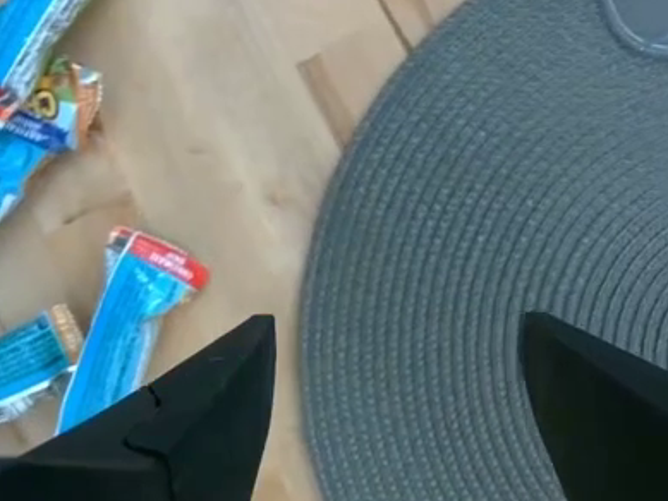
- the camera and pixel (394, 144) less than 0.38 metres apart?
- yep
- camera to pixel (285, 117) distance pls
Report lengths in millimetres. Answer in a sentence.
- Seen from the camera, pixel (285, 117) lies at a depth of 238 millimetres.
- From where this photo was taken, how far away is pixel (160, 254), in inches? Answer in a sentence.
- Pixel (160, 254) sits 9.0 inches from the camera.
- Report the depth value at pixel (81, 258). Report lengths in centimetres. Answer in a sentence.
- From the lens, pixel (81, 258) is about 24.6 centimetres away.
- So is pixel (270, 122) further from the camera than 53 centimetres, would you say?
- nope
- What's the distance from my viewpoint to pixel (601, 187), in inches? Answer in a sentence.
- Measured from the camera, pixel (601, 187) is 8.8 inches away.
